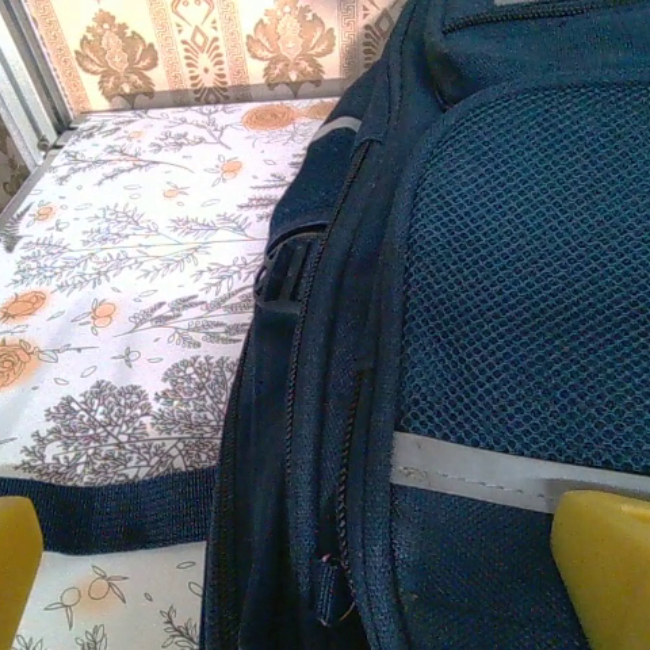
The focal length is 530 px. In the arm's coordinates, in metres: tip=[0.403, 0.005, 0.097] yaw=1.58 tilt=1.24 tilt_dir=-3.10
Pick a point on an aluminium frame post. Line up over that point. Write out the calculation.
Aluminium frame post: at (23, 61)
Going straight down, the gripper lands at: (300, 518)
Error right in the image ≈ -0.208 m
Error up in the image ≈ 0.386 m
Image right, in the arm's axes = (cos(yaw), sin(yaw)) = (cos(1.58), sin(1.58)) = (-0.009, 1.000)
Image up, in the arm's axes = (-sin(yaw), cos(yaw)) = (-1.000, -0.009)
Move = error right × image right + error up × image up = -0.208 × (-0.009, 1.000) + 0.386 × (-1.000, -0.009) = (-0.384, -0.211) m
New position = tip + move = (0.403, 0.005) + (-0.384, -0.211) = (0.019, -0.206) m
Length of the move = √((-0.384)² + (-0.211)²) = 0.438 m
Lined up before moving (within 0.02 m)? 0.438 ≥ 0.02, so no
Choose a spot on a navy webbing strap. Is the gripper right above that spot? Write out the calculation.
Navy webbing strap: at (84, 508)
Going straight down, the gripper lands at: (300, 518)
Error right in the image ≈ -0.083 m
Error up in the image ≈ 0.042 m
Image right, in the arm's axes = (cos(yaw), sin(yaw)) = (cos(1.58), sin(1.58)) = (-0.009, 1.000)
Image up, in the arm's axes = (-sin(yaw), cos(yaw)) = (-1.000, -0.009)
Move = error right × image right + error up × image up = -0.083 × (-0.009, 1.000) + 0.042 × (-1.000, -0.009) = (-0.041, -0.083) m
New position = tip + move = (0.403, 0.005) + (-0.041, -0.083) = (0.362, -0.078) m
Length of the move = √((-0.041)² + (-0.083)²) = 0.093 m
Lined up (within 0.02 m)? 0.093 ≥ 0.02, so no
